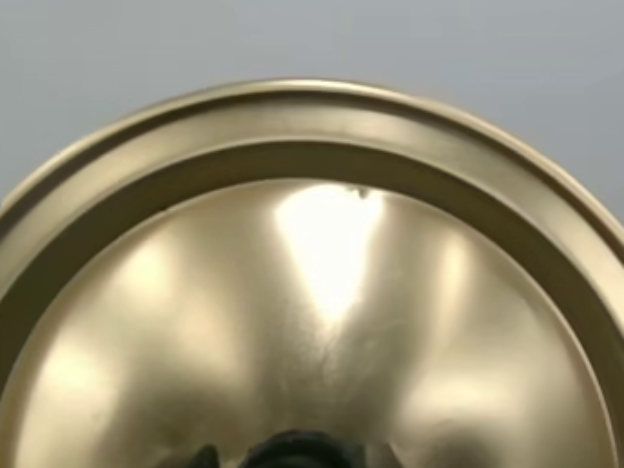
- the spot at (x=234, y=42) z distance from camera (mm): 377
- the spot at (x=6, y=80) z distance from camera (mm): 367
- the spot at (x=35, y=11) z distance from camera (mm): 363
